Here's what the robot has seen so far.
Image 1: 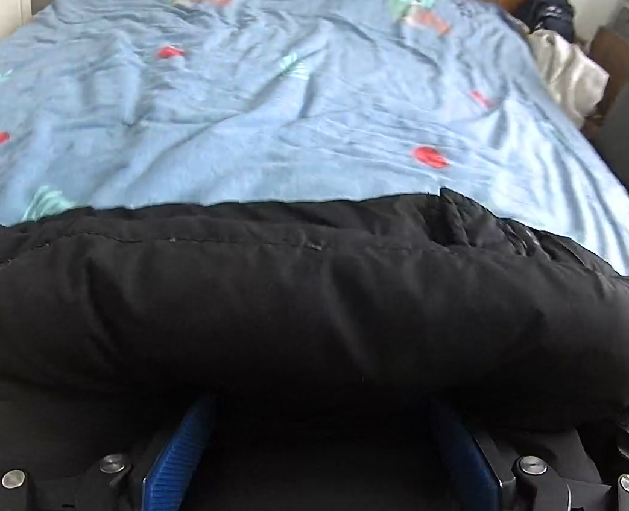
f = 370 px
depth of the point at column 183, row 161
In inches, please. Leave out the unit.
12.5

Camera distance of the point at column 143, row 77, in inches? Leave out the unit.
16.7

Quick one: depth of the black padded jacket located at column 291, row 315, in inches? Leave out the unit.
3.1

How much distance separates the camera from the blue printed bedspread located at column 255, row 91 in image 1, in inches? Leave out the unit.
17.2

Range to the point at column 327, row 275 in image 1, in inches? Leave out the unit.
3.2

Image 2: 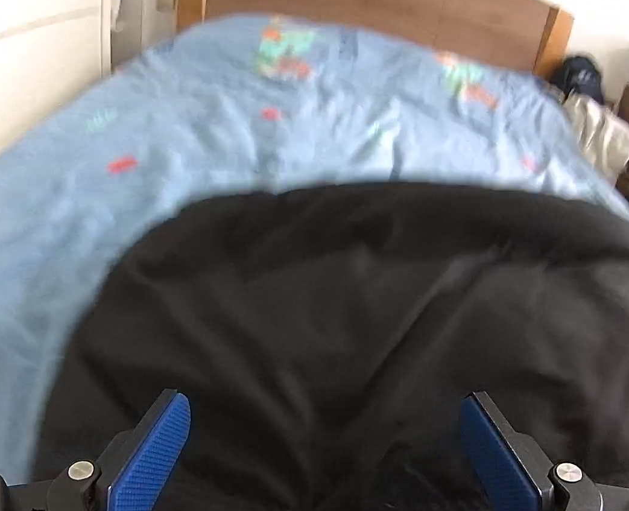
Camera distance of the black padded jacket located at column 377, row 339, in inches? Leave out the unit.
5.4

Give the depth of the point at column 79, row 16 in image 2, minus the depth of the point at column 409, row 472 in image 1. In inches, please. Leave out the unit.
30.3

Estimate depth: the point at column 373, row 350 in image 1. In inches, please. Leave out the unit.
3.1

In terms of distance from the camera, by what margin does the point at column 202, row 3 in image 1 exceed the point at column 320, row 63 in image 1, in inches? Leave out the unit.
5.0

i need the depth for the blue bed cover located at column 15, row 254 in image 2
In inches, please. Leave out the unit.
11.7

